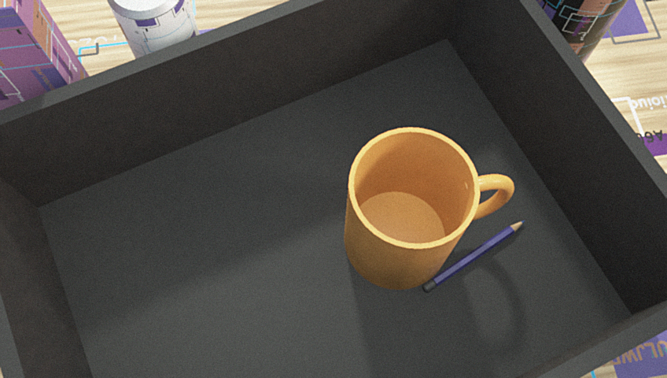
Range to the pencil near (470, 257)? Measure in centimetres. 47.5 cm
Find the depth of the mug near (412, 205). Measure in centimetres. 49.4 cm
depth from camera for point (569, 106)
Measure in centimetres. 43.0 cm
